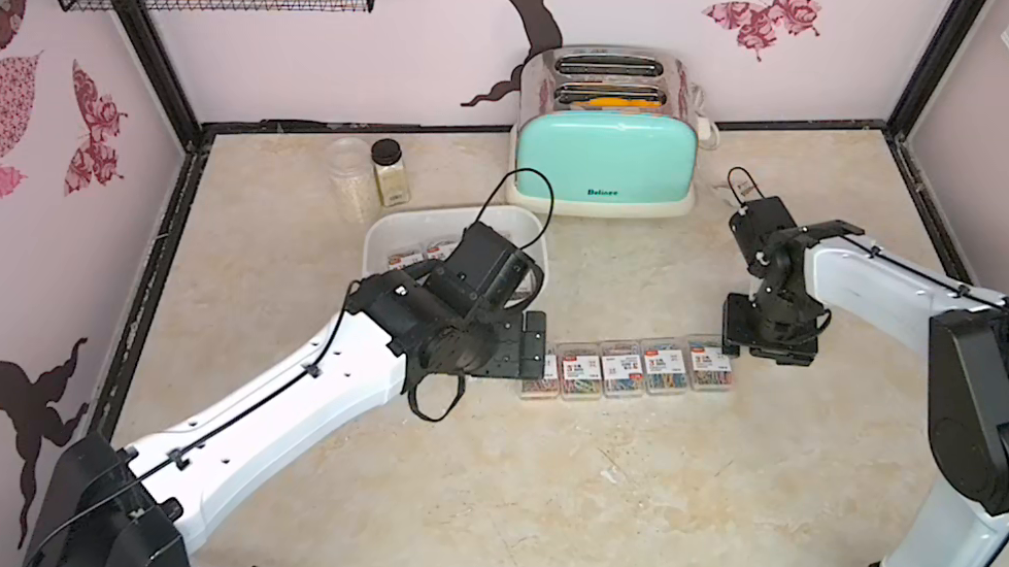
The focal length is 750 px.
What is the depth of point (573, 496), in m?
0.86
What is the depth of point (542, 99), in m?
1.04
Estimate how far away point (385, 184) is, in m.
1.09
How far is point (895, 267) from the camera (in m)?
0.62
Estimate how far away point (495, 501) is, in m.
0.86
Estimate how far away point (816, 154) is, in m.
1.22
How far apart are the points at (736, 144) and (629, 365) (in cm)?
47.5
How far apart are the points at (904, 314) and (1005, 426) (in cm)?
10.4
